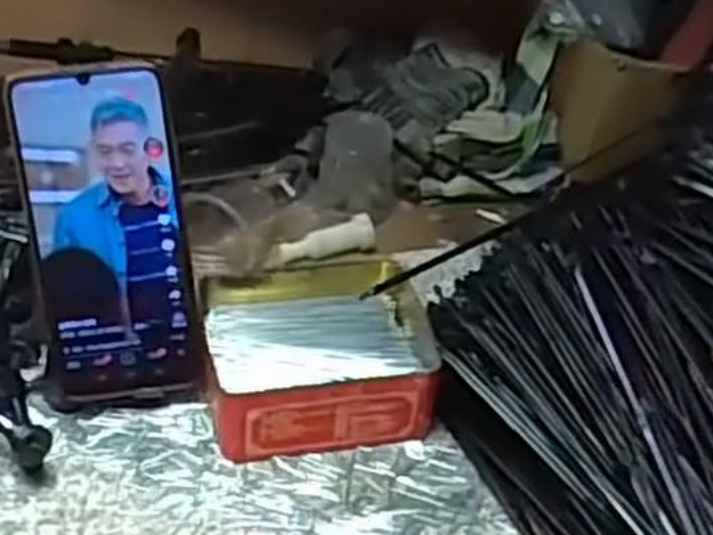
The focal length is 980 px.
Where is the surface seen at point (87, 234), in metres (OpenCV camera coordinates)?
(-0.137, -0.016, 0.498)

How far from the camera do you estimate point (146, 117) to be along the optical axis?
48.9 centimetres

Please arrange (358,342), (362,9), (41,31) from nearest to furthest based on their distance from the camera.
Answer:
(358,342) < (41,31) < (362,9)

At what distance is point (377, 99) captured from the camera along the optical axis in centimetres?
77.0

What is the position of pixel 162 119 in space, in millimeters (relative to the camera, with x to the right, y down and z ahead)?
(-96, -72, 491)

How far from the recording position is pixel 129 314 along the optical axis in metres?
0.509

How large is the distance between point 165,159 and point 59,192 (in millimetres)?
56

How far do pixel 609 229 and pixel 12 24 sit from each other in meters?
0.467

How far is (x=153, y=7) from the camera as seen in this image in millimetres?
784

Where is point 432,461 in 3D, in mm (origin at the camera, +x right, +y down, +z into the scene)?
(41, 105, 525)

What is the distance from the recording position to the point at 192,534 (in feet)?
1.552

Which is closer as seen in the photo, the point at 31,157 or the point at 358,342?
the point at 31,157

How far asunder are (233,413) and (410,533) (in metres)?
0.109

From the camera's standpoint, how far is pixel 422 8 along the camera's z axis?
2.748ft

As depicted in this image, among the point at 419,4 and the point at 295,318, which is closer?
the point at 295,318

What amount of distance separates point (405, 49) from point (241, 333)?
0.383 m

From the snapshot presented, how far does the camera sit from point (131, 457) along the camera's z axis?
50.6cm

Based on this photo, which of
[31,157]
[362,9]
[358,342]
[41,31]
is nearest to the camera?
[31,157]

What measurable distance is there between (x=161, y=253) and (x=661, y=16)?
0.465 m

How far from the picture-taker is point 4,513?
1.551 ft

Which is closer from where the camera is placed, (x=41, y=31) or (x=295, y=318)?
(x=295, y=318)

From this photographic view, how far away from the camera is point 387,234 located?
29.12 inches

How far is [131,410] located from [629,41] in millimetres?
461
